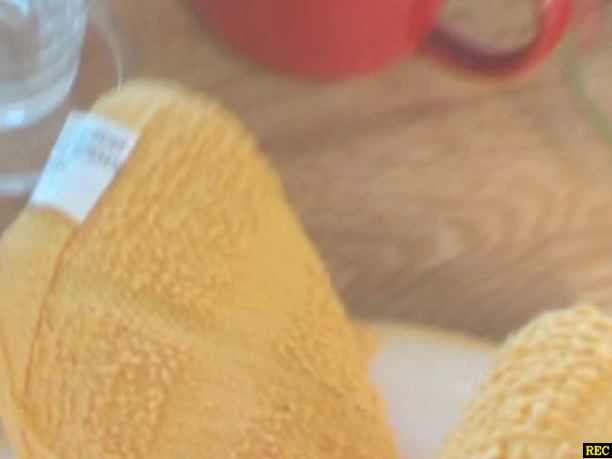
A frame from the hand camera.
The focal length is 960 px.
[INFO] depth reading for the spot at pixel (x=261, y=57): 11 inches
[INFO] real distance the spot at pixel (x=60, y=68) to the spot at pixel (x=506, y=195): 5 inches
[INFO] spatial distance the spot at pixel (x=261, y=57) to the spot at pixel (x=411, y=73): 2 inches
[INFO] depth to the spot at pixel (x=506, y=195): 11 inches
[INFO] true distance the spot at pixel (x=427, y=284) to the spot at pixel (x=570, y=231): 2 inches
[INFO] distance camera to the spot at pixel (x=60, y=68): 9 inches
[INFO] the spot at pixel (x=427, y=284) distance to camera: 11 inches
